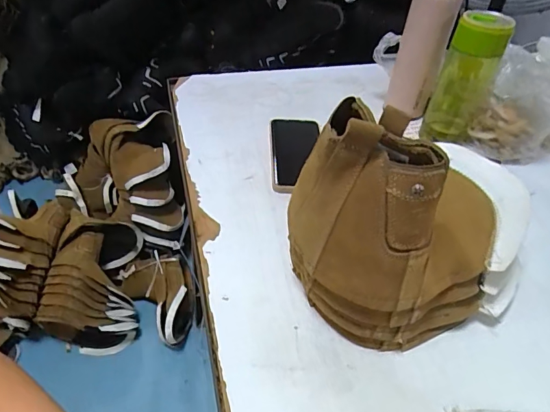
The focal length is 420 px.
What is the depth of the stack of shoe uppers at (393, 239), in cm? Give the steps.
Edges: (300, 173), (514, 290)
Physical size ≈ 22.2 cm
Size in the image = sqrt((514 - 300)^2 + (290 - 173)^2) = 244 px
Depth = focal length * physical size / size in the image = 420 * 22.2 / 244 = 38.2 cm
